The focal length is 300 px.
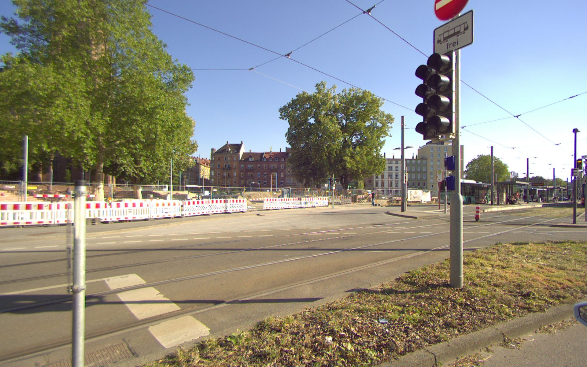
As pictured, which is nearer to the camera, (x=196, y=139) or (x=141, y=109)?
(x=141, y=109)

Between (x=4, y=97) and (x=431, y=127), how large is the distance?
32968 mm

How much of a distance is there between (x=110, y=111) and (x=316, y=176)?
3196 cm

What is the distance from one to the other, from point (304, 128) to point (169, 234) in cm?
4276

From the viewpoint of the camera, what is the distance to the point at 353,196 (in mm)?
48112

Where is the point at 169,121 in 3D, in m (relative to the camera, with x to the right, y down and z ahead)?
(-12.10, -5.93, 28.93)

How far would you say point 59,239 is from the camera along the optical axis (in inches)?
365

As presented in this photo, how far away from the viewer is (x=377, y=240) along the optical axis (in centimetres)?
906

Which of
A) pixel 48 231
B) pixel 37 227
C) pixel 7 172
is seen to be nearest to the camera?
pixel 48 231

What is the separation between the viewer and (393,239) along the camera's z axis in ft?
30.4

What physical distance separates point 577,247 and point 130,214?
18.3 m

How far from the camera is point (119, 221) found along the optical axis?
48.4 feet

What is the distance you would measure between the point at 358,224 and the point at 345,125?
5077cm

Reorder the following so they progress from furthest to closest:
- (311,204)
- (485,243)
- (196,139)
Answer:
1. (196,139)
2. (311,204)
3. (485,243)

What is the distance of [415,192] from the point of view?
43.1 metres

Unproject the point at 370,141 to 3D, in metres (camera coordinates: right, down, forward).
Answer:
(13.08, -7.53, 52.76)

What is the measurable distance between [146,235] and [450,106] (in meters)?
9.63

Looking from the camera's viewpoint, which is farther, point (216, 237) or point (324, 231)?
point (324, 231)

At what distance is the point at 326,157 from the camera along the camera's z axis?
5285 centimetres

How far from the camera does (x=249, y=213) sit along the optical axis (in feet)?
71.3

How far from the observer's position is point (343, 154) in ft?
164

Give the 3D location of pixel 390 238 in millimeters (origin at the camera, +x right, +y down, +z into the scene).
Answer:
(3011, 1599, 9515)
